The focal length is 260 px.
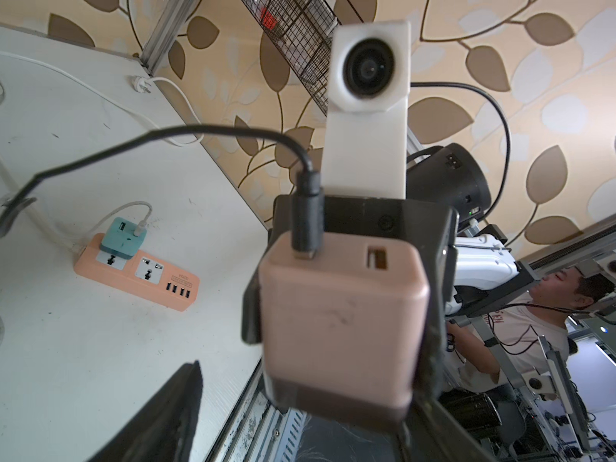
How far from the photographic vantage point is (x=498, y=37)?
527 millimetres

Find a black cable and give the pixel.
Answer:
[307, 208]

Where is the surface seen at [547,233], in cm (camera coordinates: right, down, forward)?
(53.9, 0.4, 61.7)

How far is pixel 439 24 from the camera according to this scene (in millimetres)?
542

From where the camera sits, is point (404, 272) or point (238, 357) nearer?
point (404, 272)

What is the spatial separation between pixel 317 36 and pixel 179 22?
403mm

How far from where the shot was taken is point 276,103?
68.2 centimetres

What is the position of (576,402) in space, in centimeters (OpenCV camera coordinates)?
(46.7, 28.0, 48.0)

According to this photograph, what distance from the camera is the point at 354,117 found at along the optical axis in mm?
144

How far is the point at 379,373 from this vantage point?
68 mm

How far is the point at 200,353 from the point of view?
1.284 feet

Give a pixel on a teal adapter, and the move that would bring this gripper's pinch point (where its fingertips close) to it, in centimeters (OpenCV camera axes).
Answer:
[124,240], offset (-23.2, -3.9, 22.4)

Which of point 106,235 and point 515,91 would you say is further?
point 515,91

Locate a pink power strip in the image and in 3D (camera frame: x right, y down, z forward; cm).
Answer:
(137,276), at (-23.9, 6.0, 34.7)

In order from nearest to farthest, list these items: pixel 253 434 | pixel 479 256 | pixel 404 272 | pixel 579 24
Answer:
1. pixel 404 272
2. pixel 479 256
3. pixel 253 434
4. pixel 579 24

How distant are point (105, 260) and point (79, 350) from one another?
0.103m

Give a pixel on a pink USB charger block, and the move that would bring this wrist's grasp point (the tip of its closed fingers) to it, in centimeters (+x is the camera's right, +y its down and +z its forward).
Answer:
(341,320), offset (1.4, -2.9, -2.9)

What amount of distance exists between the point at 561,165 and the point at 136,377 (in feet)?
2.756

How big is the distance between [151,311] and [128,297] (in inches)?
1.41

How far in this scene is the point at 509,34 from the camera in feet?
1.712

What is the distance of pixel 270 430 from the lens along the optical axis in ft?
1.356
